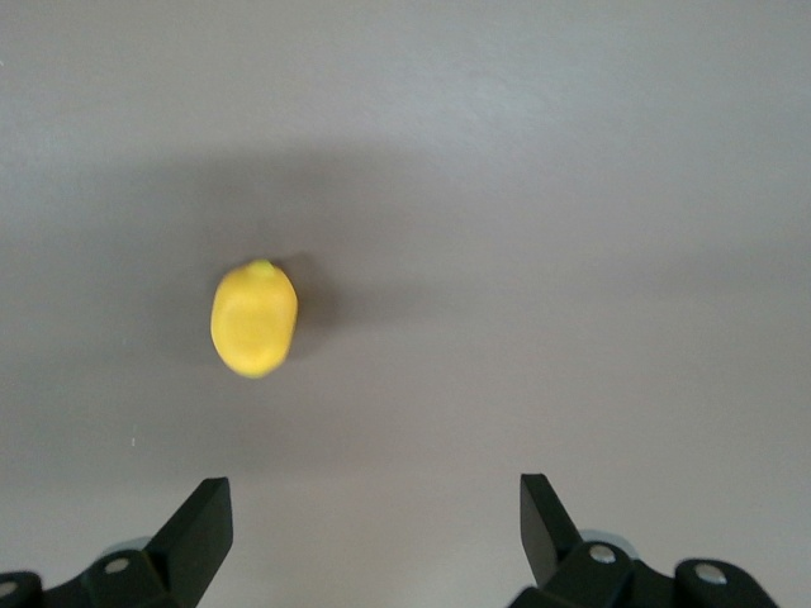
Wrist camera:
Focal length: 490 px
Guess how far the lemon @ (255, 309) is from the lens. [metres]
About 0.359 metres from the camera.
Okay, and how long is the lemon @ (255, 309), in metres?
Around 0.090 metres long.
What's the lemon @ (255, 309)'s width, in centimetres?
roughly 6.1 centimetres
